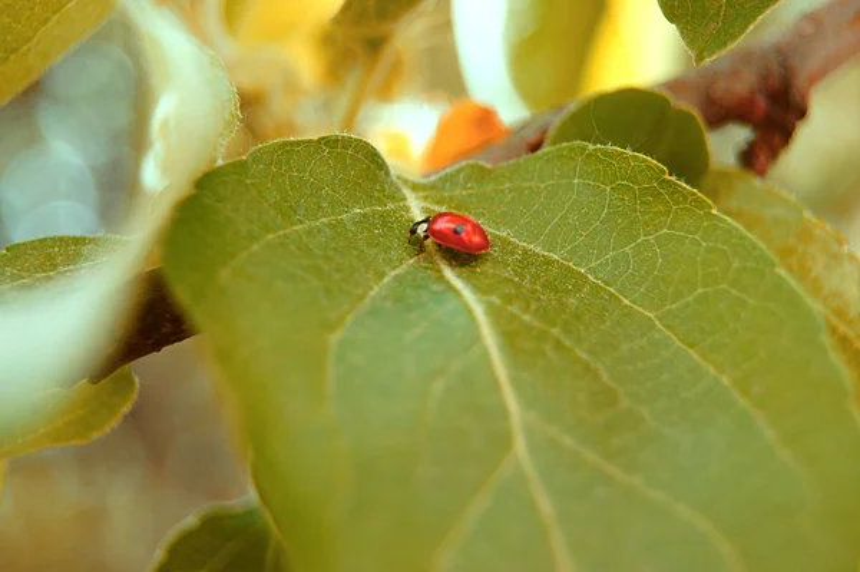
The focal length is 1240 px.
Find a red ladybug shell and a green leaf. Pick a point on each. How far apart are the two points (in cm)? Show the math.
Red ladybug shell: pixel (459, 232), depth ≈ 8.2 cm
Green leaf: pixel (639, 129), depth ≈ 10.0 cm
Offset across the image ≈ 1.8 cm
Depth offset = 10.0 − 8.2 = 1.8 cm
Straight-line distance = √(offset across the image² + depth offset²) = √(1.8² + 1.8²) = 2.5 cm
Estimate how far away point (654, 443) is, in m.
0.067
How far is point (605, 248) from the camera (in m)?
0.081
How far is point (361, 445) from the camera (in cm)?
6.3
